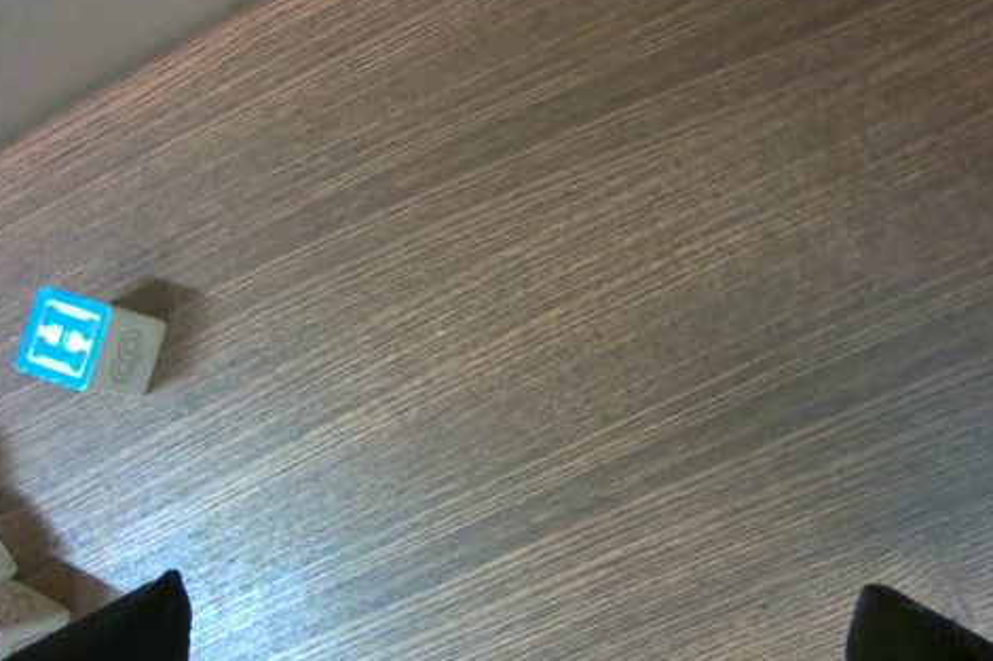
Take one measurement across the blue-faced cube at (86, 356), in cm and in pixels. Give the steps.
Real size ≈ 3.0 cm
Edge pixels: (77, 388), (103, 304)
Apparent size = √((103 - 77)² + (388 - 304)²) = 88 px
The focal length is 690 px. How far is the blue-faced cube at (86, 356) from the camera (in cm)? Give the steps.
Depth = focal length × real size / apparent size = 690 × 3.0 / 88 = 23.5 cm
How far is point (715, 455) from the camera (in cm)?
22.3
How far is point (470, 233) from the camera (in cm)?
24.4
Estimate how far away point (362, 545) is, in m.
0.24
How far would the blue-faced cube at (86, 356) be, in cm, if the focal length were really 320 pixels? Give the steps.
Depth = focal length × real size / apparent size = 320 × 3.0 / 88 = 10.9 cm
